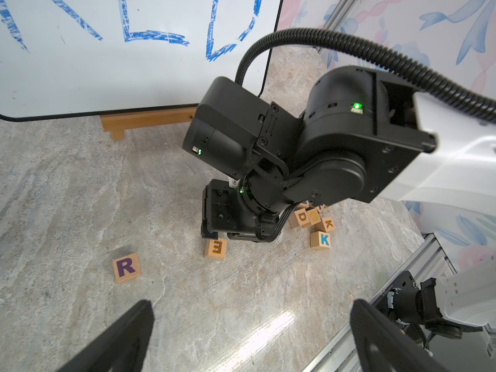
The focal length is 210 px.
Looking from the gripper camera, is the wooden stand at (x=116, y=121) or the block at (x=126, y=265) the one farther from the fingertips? wooden stand
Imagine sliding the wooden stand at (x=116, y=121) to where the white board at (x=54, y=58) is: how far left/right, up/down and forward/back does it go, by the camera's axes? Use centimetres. left 3.2; up 5.2; back 6.5
